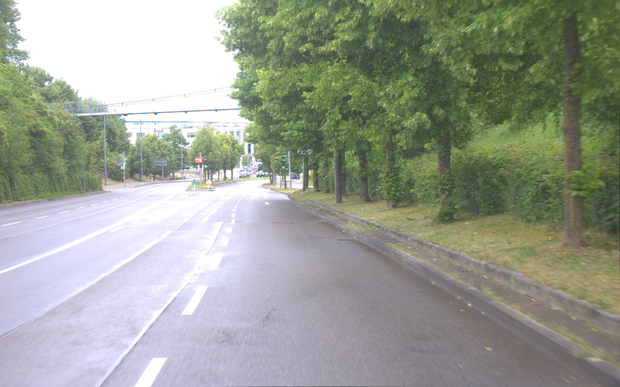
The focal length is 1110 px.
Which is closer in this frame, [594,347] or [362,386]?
[362,386]

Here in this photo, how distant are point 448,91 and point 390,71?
3.54 m

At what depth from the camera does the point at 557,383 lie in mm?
8229

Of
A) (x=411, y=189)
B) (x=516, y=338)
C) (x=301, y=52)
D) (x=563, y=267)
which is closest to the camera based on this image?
(x=516, y=338)

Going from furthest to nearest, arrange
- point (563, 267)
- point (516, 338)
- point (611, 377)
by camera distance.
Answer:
point (563, 267)
point (516, 338)
point (611, 377)

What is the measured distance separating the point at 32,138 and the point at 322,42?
4184 centimetres

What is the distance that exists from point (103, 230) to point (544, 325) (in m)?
21.3

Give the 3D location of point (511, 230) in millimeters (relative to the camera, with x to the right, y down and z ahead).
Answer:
(3583, 722, 19467)

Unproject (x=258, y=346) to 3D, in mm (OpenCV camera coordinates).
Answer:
(-443, 1408, 9982)

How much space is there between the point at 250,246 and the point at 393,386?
52.3ft

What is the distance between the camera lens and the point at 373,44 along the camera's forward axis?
23804 millimetres

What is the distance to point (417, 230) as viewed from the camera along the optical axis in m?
23.3

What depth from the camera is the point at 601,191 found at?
14.1 metres

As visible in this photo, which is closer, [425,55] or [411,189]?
[425,55]

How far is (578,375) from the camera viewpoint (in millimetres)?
8515

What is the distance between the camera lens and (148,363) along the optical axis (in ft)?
29.8

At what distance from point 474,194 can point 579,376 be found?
1712 cm

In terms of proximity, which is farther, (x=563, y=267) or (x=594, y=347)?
(x=563, y=267)

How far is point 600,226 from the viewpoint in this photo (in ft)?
54.3

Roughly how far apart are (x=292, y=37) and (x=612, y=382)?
15.7 metres

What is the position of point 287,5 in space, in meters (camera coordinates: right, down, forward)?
(-0.45, -4.02, 24.27)

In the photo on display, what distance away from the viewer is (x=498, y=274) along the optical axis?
14.2 metres

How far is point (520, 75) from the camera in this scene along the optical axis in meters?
22.4
